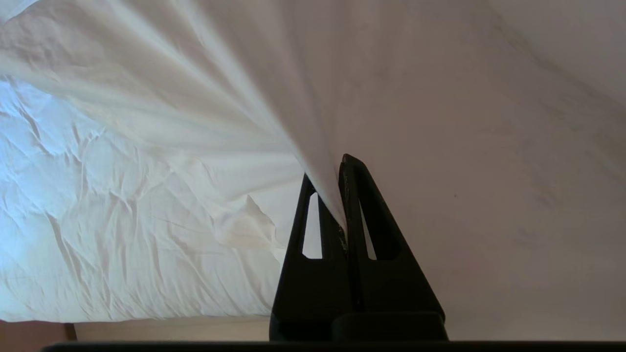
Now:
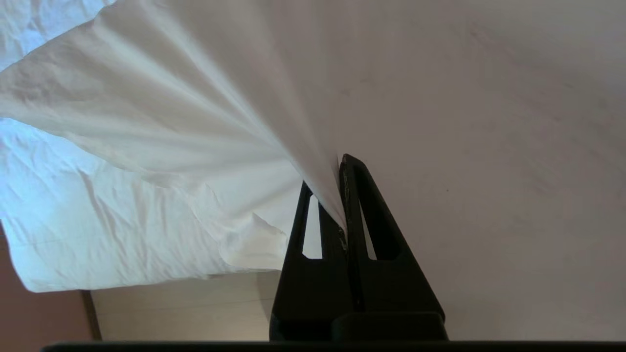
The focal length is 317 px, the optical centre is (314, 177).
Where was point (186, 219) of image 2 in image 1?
[143, 269]
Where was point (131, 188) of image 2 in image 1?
[94, 235]
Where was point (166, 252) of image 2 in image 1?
[125, 296]
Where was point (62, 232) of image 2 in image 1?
[32, 270]
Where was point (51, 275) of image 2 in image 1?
[21, 308]
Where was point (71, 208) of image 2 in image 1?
[40, 248]
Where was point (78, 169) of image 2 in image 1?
[47, 213]
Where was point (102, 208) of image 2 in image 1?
[69, 251]
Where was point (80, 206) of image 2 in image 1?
[48, 247]
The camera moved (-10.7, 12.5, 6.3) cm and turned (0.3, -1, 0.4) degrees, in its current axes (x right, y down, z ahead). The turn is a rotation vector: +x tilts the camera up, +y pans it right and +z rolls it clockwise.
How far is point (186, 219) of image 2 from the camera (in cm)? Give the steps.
In image 1: (143, 269)
Lens distortion: small
Corrected for the turn = (143, 269) rotated by (-0.3, 1, -0.4) degrees = (150, 271)
Parallax in y = 271 − 219 = 52 px
Pixels from centre = 271 − 177 = 94 px
Depth = (focal length × move down − pixels from centre × move ahead) / parallax = (317 × 12.5 − 94 × 6.3) / 52 = (3962.5 − 592.2) / 52 = 3370.3 / 52 = 64.8 cm
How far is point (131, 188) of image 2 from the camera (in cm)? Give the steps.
In image 1: (94, 235)
Lens distortion: small
Corrected for the turn = (94, 235) rotated by (-0.3, 1, -0.4) degrees = (102, 238)
Parallax in y = 238 − 188 = 50 px
Pixels from centre = 238 − 177 = 61 px
Depth = (focal length × move down − pixels from centre × move ahead) / parallax = (317 × 12.5 − 61 × 6.3) / 50 = (3962.5 − 384.3) / 50 = 3578.2 / 50 = 71.6 cm
